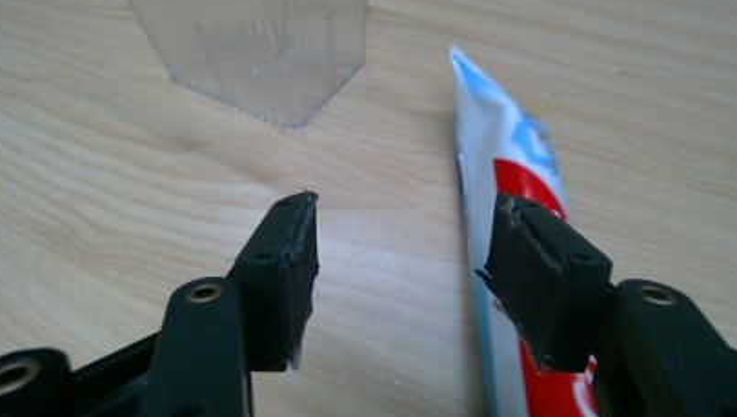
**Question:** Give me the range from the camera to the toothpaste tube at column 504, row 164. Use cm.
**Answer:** Roughly 16.0 cm

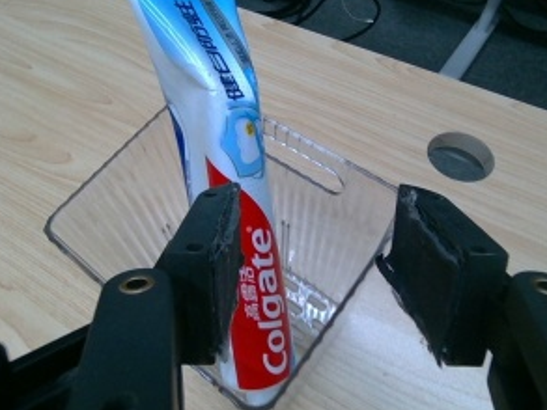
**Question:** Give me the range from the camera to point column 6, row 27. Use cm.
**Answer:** Roughly 41.3 cm

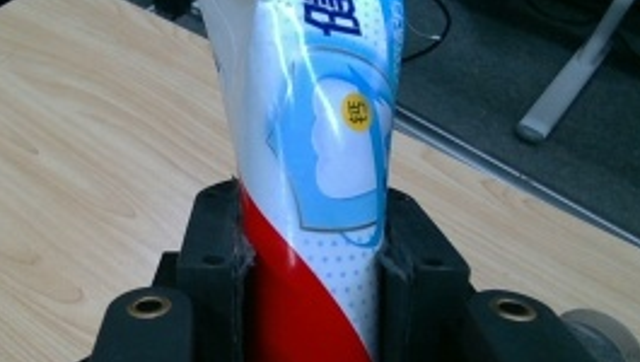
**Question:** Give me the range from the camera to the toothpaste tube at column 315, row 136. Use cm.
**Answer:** Roughly 8.3 cm

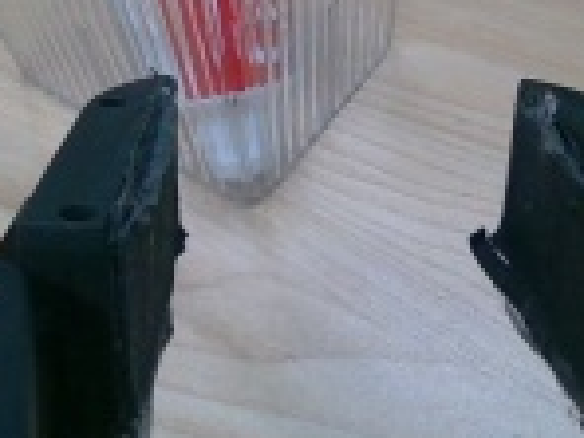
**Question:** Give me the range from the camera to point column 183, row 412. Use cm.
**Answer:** Roughly 21.8 cm

